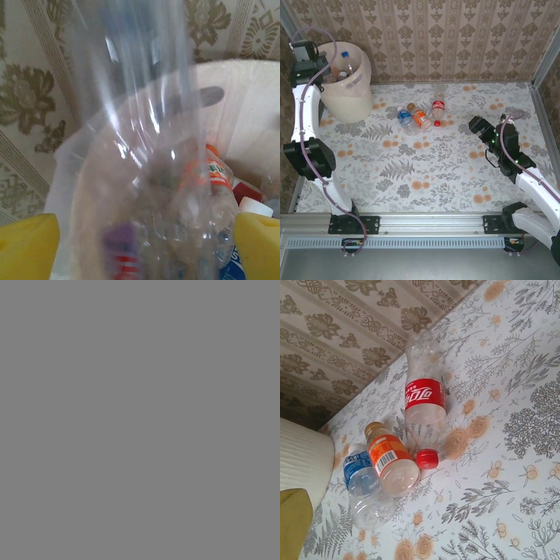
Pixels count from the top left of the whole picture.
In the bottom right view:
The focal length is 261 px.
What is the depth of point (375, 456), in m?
0.390
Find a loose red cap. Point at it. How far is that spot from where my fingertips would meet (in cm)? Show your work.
Where the fingertips would meet: at (439, 498), depth ~ 9.3 cm
Loose red cap: at (427, 458), depth ~ 34.2 cm
Ahead = object depth - fingertip depth = 34.2 - 9.3 = 24.9 cm
Right of the fingertips ~ -1.4 cm
Down from the fingertips ~ 4.1 cm
Straight-line distance = sqrt(ahead**2 + right**2 + down**2) = sqrt(24.9**2 + (-1.4)**2 + 4.1**2) = 25.3 cm
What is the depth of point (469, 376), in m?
0.405
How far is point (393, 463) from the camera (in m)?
0.359
